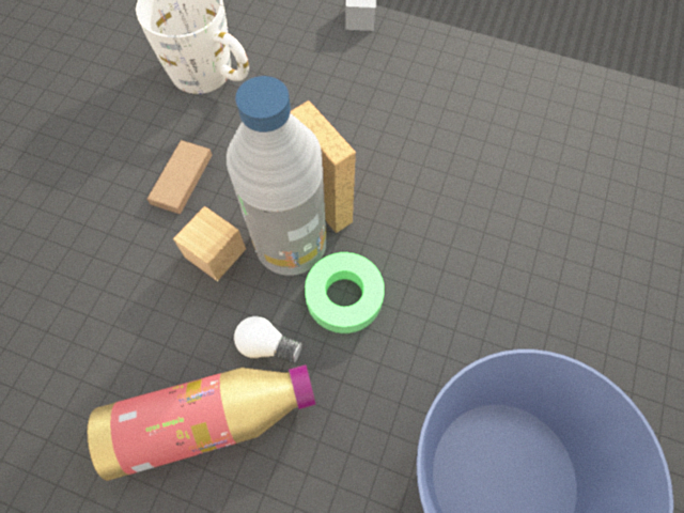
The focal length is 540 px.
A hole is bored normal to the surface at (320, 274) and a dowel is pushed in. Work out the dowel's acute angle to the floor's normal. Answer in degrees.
0
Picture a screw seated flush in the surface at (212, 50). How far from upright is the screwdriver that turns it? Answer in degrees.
86
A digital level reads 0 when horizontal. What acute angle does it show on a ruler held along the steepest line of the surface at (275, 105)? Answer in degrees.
0
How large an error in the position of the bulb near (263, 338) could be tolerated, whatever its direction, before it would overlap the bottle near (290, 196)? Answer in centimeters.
5
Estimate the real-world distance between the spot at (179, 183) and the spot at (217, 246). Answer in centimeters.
9
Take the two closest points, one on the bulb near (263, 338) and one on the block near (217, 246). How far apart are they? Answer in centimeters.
5
